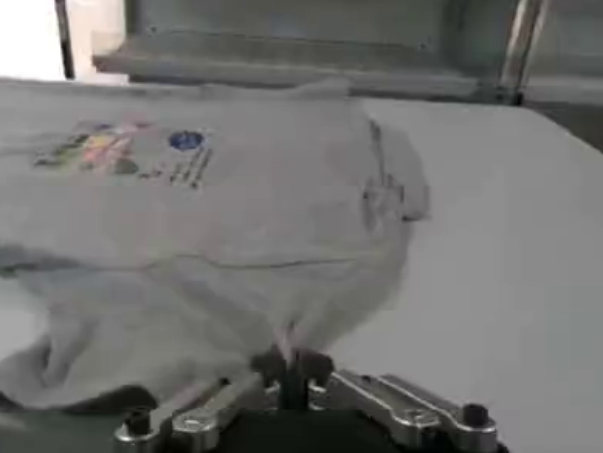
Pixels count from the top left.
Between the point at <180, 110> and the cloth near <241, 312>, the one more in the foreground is the cloth near <241, 312>.
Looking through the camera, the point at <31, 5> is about 172 centimeters away.
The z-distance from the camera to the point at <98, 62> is 122 centimeters.
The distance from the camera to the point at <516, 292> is 29 centimeters.
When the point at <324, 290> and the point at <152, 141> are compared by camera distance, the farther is the point at <152, 141>.
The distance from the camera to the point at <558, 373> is 24 centimeters.
